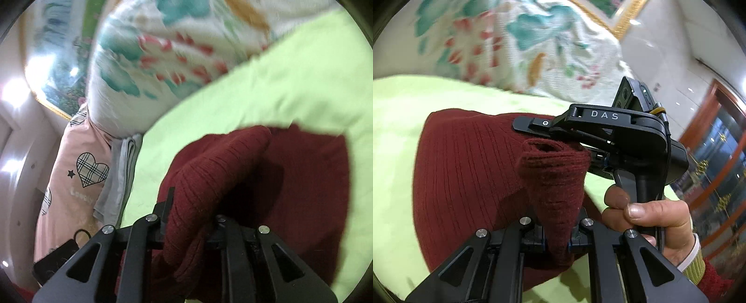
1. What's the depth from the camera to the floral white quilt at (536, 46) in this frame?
approximately 13.4 inches
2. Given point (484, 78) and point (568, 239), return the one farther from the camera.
point (484, 78)
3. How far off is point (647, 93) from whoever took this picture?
approximately 5.0 inches
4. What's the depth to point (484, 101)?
approximately 12.6 inches
